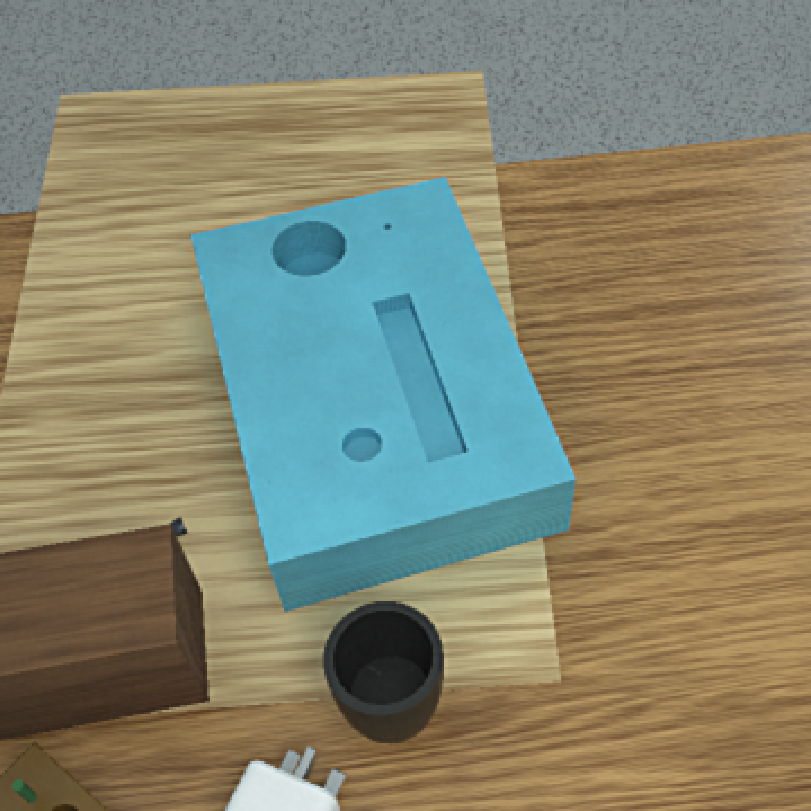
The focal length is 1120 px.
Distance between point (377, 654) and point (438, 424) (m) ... 0.12 meters
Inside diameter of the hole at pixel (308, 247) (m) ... 0.04 meters
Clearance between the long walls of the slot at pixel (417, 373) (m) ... 0.02 meters
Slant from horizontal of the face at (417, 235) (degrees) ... 0°
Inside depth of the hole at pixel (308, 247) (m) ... 0.03 meters
